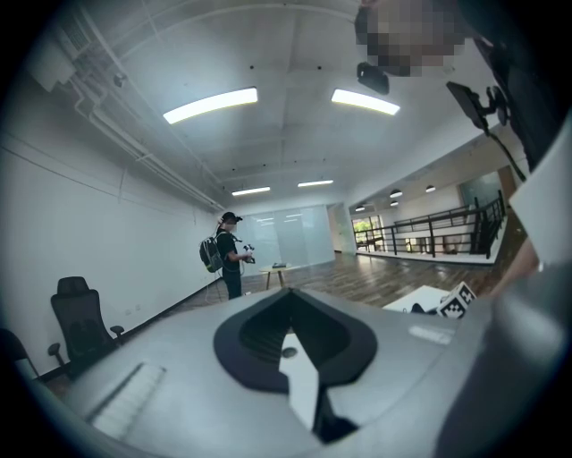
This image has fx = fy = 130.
Q1. Which is at less depth: the surface at 185,216 or the surface at 204,221?
A1. surface at 185,216

Q2. distance from camera to the surface at 310,178? In m, please. Just the number.
A2. 4.99

Q3. Depth reading at the surface at 214,166? In m, please. Just the number.
A3. 3.45

Q4. Say which is nearer to the lens: the surface at 183,147 or the surface at 386,284.
A4. surface at 386,284

Q5. Let me know the depth of the surface at 248,114. In m, please. Just the number.
A5. 2.10

